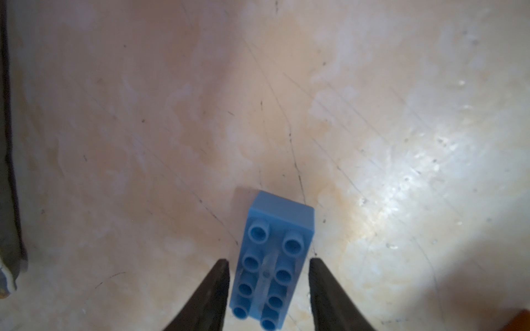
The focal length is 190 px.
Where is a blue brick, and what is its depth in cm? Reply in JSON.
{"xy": [272, 258], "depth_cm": 8.8}
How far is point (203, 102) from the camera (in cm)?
9.8
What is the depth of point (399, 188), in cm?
8.7
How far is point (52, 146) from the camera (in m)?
0.130
